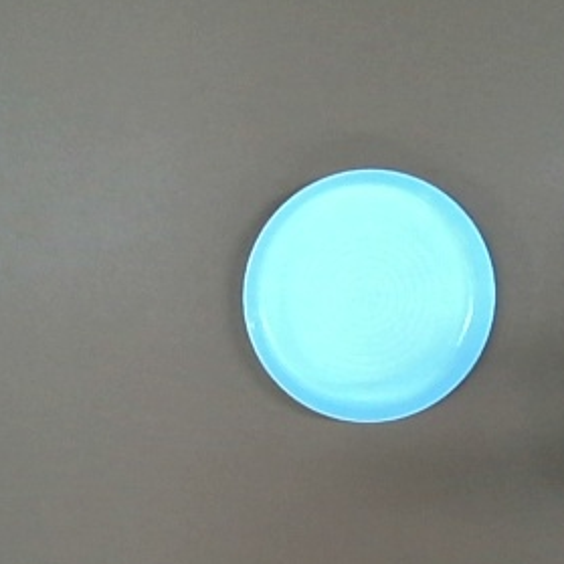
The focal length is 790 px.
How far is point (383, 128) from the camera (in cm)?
58.0
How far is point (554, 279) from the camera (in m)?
0.599
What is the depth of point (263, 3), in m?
0.565
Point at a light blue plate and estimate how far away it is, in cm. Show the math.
Pixel: (368, 273)
Edges: (243, 296), (494, 296)
Apparent span = 494 − 243 = 251 px
Physical span ≈ 18.7 cm
Distance = focal length × physical span / apparent span = 790 × 18.7 / 251 = 58.9 cm
